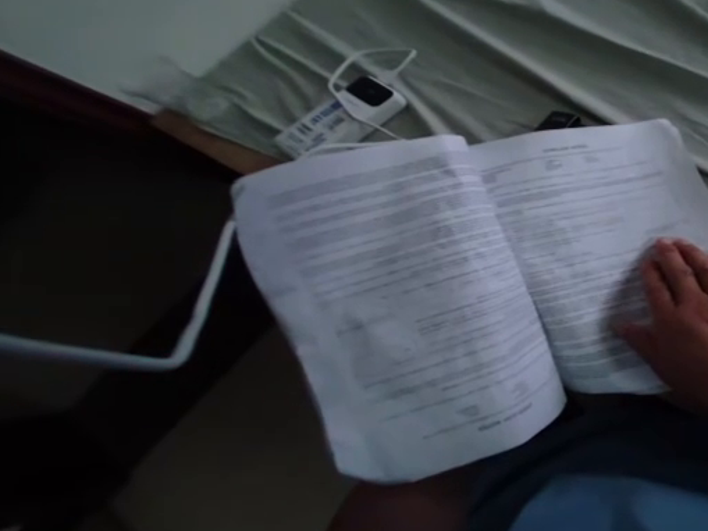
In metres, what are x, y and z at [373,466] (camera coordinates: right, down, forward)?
(0.016, 0.178, 0.346)

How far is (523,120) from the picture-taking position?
43.3 centimetres

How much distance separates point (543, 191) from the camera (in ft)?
1.13

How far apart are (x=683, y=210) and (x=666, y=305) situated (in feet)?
0.40

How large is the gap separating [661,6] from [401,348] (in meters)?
0.53

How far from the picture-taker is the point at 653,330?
0.27 m

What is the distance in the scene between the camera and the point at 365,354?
35.9cm

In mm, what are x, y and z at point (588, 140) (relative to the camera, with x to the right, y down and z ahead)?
(189, -144, 339)

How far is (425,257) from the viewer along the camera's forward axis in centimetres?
33.5

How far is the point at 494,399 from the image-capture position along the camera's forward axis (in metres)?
0.31

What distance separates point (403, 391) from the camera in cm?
34.1

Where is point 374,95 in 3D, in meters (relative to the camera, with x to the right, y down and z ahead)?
(0.014, -0.250, 0.517)

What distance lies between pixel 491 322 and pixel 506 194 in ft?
0.46

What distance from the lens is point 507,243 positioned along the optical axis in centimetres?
34.7

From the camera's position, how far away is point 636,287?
0.31 meters
